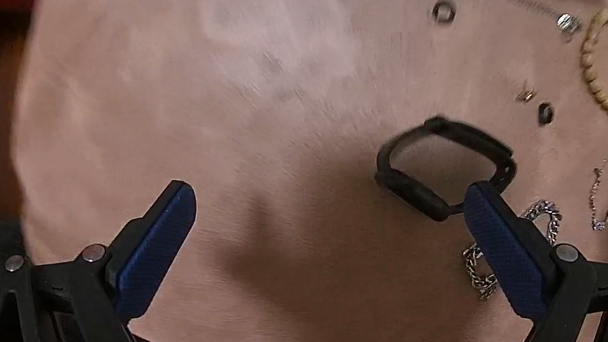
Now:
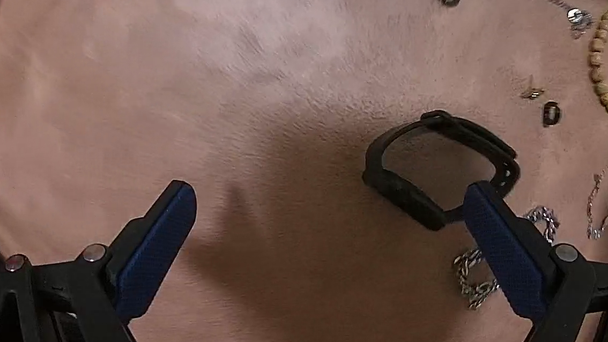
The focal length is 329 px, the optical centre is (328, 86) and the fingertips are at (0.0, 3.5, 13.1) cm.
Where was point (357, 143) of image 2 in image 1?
[369, 148]
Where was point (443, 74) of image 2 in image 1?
[443, 84]
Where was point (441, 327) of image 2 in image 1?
[454, 320]
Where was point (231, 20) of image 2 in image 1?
[254, 45]
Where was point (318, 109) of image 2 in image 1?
[333, 120]
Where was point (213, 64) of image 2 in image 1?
[240, 85]
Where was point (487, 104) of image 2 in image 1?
[485, 107]
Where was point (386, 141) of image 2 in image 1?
[393, 144]
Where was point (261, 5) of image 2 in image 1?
[279, 31]
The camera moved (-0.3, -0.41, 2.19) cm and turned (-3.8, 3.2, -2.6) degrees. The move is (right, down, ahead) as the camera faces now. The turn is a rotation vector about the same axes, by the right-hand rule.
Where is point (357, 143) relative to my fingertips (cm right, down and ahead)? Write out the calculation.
In image 1: (369, 148)
Lens distortion: small
With the camera's turn undone = (369, 148) rotated by (3.8, -3.2, 2.6) degrees = (348, 127)
Shift in y = 127 - 143 = -16 px
Pixels from centre = 127 - 86 = 41 px
Depth = (focal length * move down - pixels from centre * move ahead) / shift = (329 * (-0.41) - 41 * 2.19) / (-16) = (-134.89 - 89.79) / (-16) = -224.68 / (-16) = 14.0 cm
Right of the camera = (x - centre x) * depth / focal length = (357 - 328) * 14.0 / 329 = 1.2 cm
Down from the camera = (y - centre y) * depth / focal length = (143 - 86) * 14.0 / 329 = 2.4 cm
Offset = (right, down, depth) - fingertips = (1.2, 2.4, 14.0) - (0.0, 3.5, 13.1) = (1.2, -1.1, 0.9) cm
Would the fingertips close on that exact spot? maybe
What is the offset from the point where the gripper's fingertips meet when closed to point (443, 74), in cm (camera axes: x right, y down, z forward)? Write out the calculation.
In image 1: (443, 84)
Lens distortion: small
With the camera's turn undone = (443, 84) rotated by (3.8, -3.2, 2.6) degrees = (423, 67)
Shift in x = 423 - 443 = -20 px
Pixels from centre = 423 - 328 = 95 px
Depth = (focal length * move right - pixels from centre * move ahead) / shift = (329 * (-0.3) - 95 * 2.19) / (-20) = (-98.7 - 208.05) / (-20) = -306.75 / (-20) = 15.3 cm
Right of the camera: about 5.6 cm
Down from the camera: about -0.6 cm
Offset = (right, down, depth) - fingertips = (5.6, -0.6, 15.3) - (0.0, 3.5, 13.1) = (5.6, -4.1, 2.2) cm
Would the fingertips close on that exact spot? no
